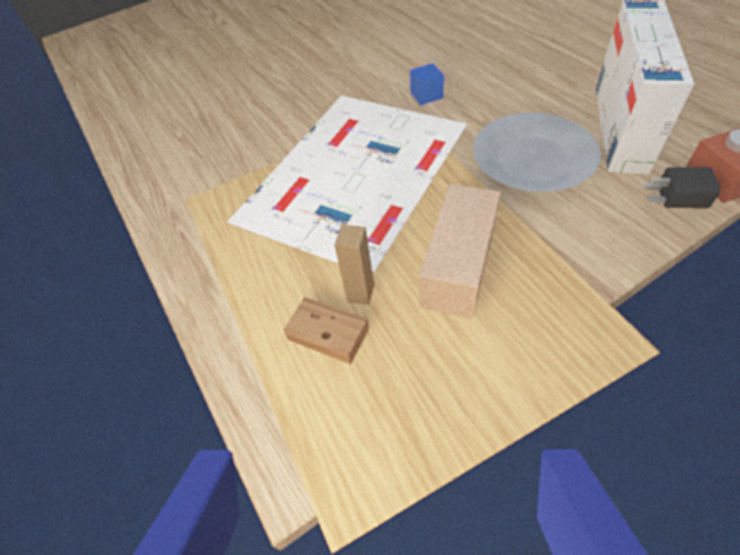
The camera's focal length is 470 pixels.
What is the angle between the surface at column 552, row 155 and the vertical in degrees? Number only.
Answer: 90
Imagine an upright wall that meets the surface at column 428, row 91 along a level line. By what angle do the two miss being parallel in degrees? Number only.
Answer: 0
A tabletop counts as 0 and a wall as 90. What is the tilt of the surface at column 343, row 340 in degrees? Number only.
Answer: 0
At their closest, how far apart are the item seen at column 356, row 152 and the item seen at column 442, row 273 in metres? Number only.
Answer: 0.046
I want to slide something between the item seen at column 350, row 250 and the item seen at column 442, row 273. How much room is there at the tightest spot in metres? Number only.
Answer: 0.054
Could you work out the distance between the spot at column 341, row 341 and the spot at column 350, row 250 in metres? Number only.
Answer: 0.091
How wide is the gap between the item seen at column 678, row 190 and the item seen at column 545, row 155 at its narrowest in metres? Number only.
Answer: 0.057
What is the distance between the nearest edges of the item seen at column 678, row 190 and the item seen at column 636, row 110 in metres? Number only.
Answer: 0.019
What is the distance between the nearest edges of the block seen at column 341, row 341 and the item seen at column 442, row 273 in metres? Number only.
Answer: 0.058
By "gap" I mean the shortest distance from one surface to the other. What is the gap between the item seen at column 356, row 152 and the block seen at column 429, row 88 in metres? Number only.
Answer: 0.020
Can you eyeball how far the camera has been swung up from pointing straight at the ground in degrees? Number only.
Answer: 37
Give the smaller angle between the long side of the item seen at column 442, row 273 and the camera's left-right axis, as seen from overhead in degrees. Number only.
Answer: 72
